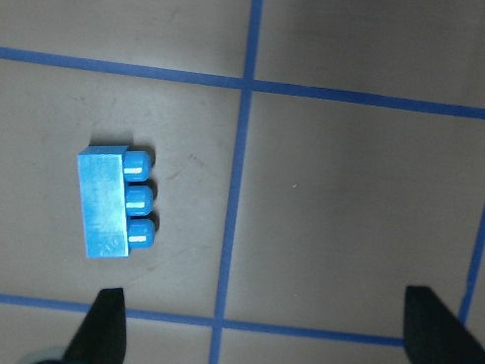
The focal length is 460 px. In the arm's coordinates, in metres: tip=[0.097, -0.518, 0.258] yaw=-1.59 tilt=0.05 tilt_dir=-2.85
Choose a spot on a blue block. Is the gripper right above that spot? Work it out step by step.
Blue block: at (110, 204)
Spot straight below the gripper: (242, 147)
Error right in the picture ≈ -0.115 m
Error up in the picture ≈ -0.041 m
Picture right, in the arm's axes = (cos(yaw), sin(yaw)) = (cos(-1.59), sin(-1.59)) = (-0.019, -1.000)
Picture up, in the arm's axes = (-sin(yaw), cos(yaw)) = (1.000, -0.019)
Move = error right × picture right + error up × picture up = -0.115 × (-0.019, -1.000) + (-0.041) × (1.000, -0.019) = (-0.039, 0.116) m
New position = tip + move = (0.097, -0.518) + (-0.039, 0.116) = (0.058, -0.402) m
Distance to move = √((-0.039)² + 0.116²) = 0.122 m
Lined up (within 0.02 m)? 0.122 ≥ 0.02, so no
